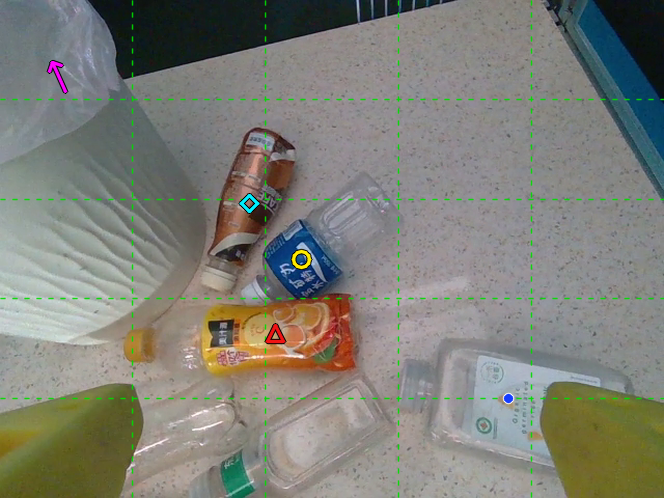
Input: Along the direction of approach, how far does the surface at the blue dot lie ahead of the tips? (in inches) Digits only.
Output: 5.9
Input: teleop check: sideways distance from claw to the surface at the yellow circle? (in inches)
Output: 1.2 to the left
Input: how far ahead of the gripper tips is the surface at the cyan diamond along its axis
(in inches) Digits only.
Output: 11.8
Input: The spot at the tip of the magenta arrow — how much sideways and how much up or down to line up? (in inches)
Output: 5.2 to the left; 2.7 up
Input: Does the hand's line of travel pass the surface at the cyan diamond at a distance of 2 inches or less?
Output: no
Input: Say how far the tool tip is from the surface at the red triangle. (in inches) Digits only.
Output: 9.4
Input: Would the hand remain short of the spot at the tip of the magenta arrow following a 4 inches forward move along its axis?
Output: yes
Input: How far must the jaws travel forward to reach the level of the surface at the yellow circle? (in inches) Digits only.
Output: 9.5
